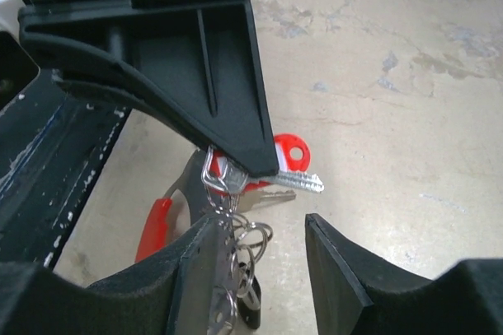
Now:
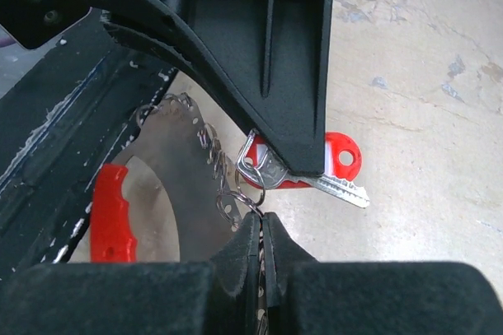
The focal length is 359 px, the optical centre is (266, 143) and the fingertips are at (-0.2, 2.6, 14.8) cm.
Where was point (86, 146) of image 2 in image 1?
[51, 186]
